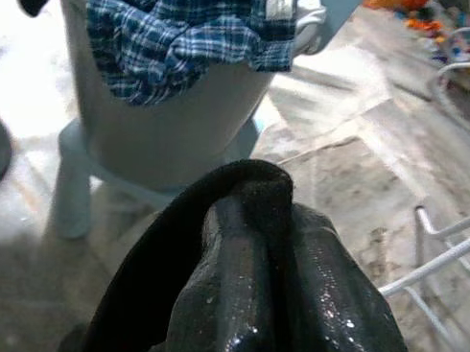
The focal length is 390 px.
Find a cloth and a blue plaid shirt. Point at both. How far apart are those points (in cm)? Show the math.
Cloth: pixel (208, 291), depth ≈ 6.1 cm
Blue plaid shirt: pixel (164, 22), depth ≈ 36.2 cm
Offset in the image plane ≈ 18.8 cm
Depth offset = 36.2 - 6.1 = 30.1 cm
Distance = √(offset in the image plane² + depth offset²) = √(18.8² + 30.1²) = 35.5 cm
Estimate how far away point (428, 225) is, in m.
1.147
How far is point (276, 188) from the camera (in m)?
0.082
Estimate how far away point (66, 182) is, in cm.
70.2
